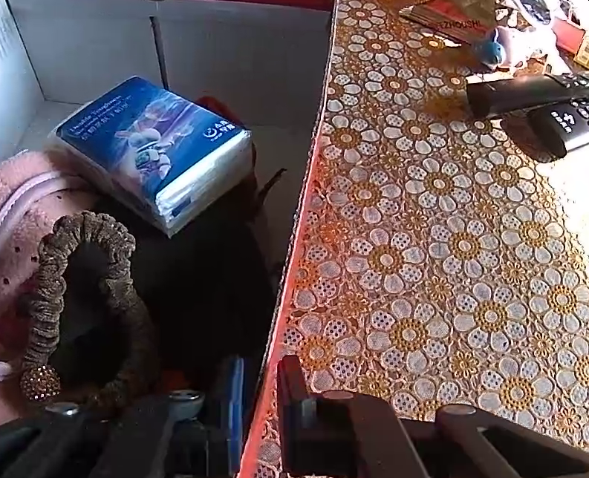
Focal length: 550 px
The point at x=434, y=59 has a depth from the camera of 40.7cm.
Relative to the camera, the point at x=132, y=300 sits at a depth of 19.3cm.
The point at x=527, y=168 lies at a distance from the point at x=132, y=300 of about 27.6cm.
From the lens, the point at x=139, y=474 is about 6.6cm away.
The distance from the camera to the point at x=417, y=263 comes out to 30.8cm.
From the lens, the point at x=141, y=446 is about 7.4cm away.
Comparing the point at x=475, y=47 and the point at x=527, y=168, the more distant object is the point at x=475, y=47.
